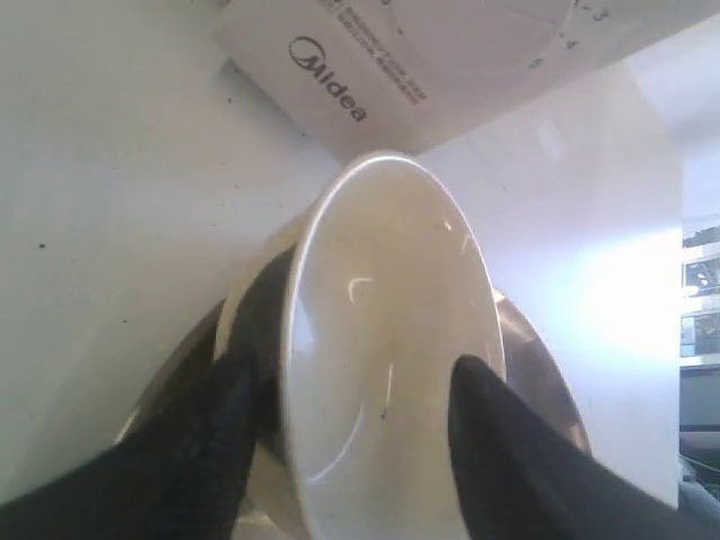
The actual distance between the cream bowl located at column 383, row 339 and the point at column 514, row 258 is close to 13.5 centimetres.
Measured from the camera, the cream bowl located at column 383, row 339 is 20.8 centimetres away.
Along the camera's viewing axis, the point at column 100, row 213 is 17.6 centimetres out.
